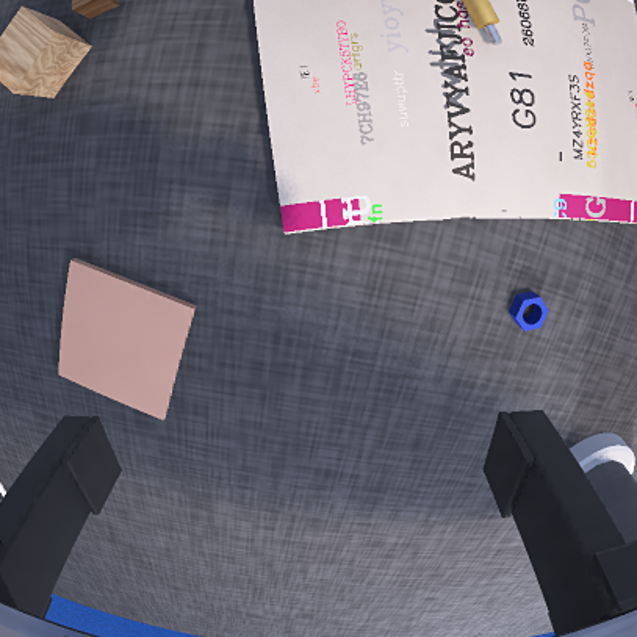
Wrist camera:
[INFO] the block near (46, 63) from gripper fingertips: 21 cm
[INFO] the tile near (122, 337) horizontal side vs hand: left
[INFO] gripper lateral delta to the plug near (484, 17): 8 cm right
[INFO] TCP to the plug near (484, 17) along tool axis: 11 cm
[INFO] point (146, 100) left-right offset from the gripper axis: 8 cm left
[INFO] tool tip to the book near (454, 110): 16 cm
